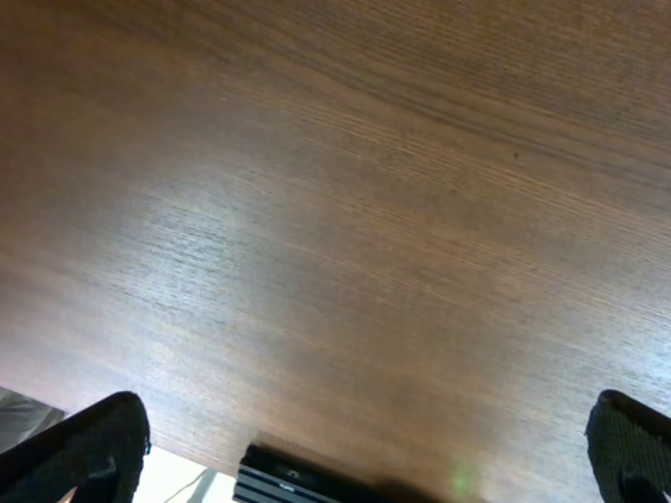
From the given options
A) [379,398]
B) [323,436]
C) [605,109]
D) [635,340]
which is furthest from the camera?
[323,436]

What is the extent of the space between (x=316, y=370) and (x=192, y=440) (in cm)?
17.3

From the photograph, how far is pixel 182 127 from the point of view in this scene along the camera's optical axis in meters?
0.292

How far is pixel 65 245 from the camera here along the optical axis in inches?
14.55

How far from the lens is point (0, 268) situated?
0.405 m

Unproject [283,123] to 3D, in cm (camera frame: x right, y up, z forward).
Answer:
(-3.0, 7.5, 27.0)

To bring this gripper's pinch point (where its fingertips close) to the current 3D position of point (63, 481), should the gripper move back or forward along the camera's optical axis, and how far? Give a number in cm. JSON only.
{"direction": "back", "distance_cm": 2.1}

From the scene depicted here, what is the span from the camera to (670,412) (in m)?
0.279

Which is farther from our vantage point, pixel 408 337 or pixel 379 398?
pixel 379 398

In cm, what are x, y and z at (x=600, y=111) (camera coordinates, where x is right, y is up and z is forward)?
(13.3, 7.1, 21.6)

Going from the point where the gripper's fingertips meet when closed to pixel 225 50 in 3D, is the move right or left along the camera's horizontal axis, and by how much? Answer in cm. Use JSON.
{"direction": "left", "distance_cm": 6.8}

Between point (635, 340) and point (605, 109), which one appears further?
point (635, 340)

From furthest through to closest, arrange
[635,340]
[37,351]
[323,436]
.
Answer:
[37,351], [323,436], [635,340]

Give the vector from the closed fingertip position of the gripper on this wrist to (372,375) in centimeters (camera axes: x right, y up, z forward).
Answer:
(2.1, -5.8, 24.3)

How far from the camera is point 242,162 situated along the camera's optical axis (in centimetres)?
29.0

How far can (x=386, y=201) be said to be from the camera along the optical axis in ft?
0.894

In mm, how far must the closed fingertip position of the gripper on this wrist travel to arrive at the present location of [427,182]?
186

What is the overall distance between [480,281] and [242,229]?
16.0cm

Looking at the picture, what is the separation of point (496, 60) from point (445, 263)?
0.391ft

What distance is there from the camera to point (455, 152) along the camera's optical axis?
247 millimetres

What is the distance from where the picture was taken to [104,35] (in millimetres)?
280

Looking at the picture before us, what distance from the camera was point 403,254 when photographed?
0.285 m

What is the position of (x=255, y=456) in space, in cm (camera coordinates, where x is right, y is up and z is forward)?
(-7.1, -18.4, 41.3)

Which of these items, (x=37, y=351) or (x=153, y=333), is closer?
(x=153, y=333)

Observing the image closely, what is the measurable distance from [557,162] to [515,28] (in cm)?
7.1

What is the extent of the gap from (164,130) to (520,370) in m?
0.282

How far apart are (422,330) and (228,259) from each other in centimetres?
14.5
